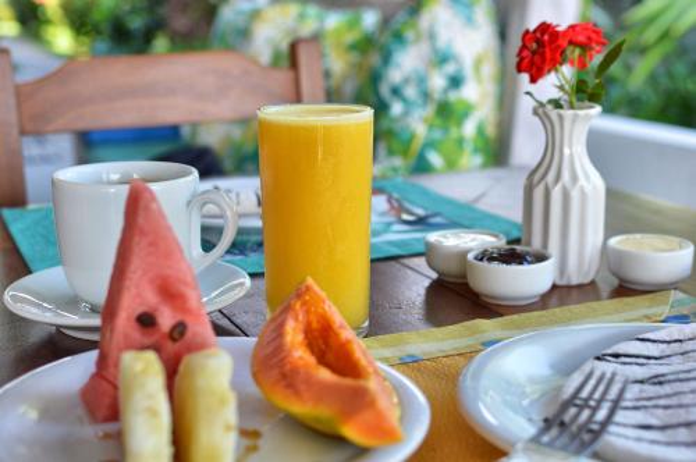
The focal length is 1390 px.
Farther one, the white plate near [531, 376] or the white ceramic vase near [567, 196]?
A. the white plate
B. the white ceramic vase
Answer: B
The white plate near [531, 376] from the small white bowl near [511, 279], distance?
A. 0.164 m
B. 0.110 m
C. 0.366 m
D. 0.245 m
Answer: A
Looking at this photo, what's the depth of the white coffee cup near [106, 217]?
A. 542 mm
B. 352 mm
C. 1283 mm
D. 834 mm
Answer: D
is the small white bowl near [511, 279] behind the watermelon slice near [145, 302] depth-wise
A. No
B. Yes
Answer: B
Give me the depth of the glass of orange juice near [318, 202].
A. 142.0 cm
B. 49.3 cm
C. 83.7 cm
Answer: C
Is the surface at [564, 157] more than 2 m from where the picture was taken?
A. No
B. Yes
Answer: A
